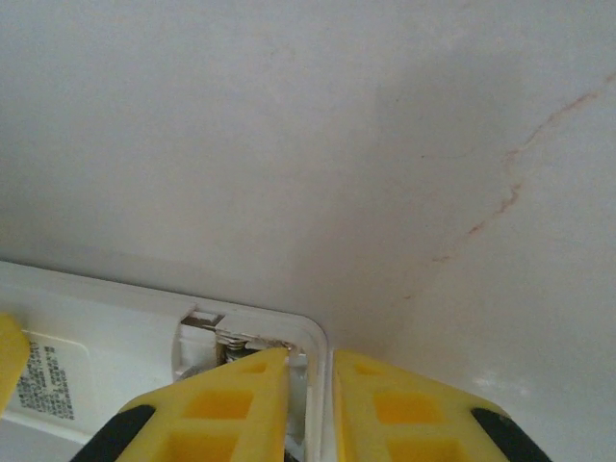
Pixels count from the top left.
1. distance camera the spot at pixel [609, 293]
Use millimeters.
75 millimeters
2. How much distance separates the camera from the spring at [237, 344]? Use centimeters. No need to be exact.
9 centimeters
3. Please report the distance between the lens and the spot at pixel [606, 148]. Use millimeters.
69 millimeters
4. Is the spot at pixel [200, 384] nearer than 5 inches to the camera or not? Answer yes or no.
Yes
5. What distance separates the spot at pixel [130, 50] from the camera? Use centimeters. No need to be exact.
9 centimeters
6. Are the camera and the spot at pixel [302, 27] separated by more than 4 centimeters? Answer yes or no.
Yes
